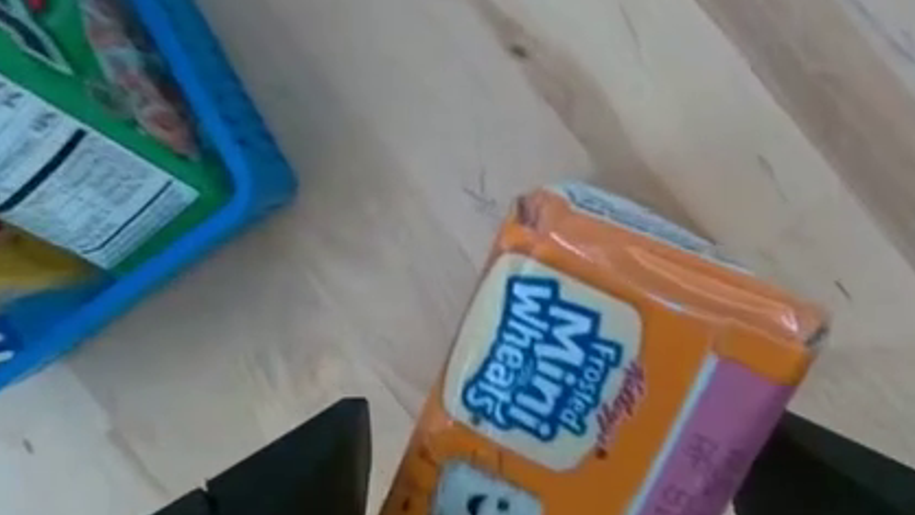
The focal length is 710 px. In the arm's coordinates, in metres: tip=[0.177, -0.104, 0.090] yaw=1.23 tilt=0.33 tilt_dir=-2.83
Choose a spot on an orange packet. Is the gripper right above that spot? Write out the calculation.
Orange packet: pixel (633, 353)
Where the gripper would land: (541, 420)
Error right in the picture: about 0.014 m
Error up in the picture: about 0.015 m
Picture right, in the arm's axes = (cos(yaw), sin(yaw)) = (cos(1.23), sin(1.23)) = (0.334, 0.942)
Picture up, in the arm's axes = (-sin(yaw), cos(yaw)) = (-0.942, 0.334)
Move = error right * picture right + error up * picture up = 0.014 * (0.334, 0.942) + 0.015 * (-0.942, 0.334) = (-0.009, 0.018) m
Goal = tip + move = (0.177, -0.104) + (-0.009, 0.018) = (0.168, -0.086) m
Distance to move = sqrt((-0.009)^2 + 0.018^2) = 0.02012 m
Lined up (within 0.02 m)? 0.02012 >= 0.02, so no
